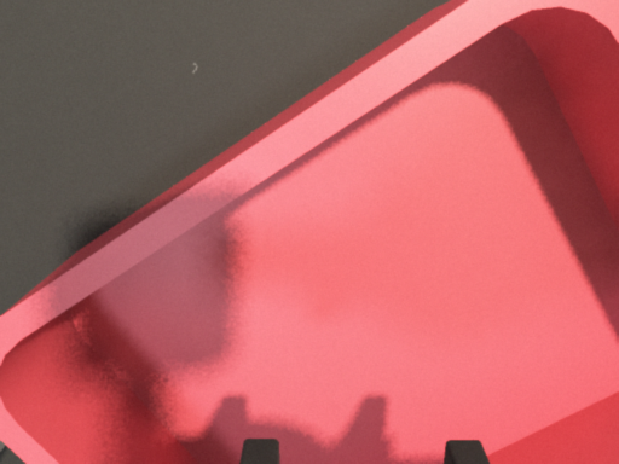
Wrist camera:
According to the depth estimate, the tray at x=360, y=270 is 15.6 centimeters from the camera.
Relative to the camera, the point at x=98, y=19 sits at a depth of 13.4 centimeters.
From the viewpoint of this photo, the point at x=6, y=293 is 16.0 centimeters away.
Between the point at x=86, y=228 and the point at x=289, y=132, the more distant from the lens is the point at x=86, y=228.
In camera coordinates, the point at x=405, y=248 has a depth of 15.3 centimeters.
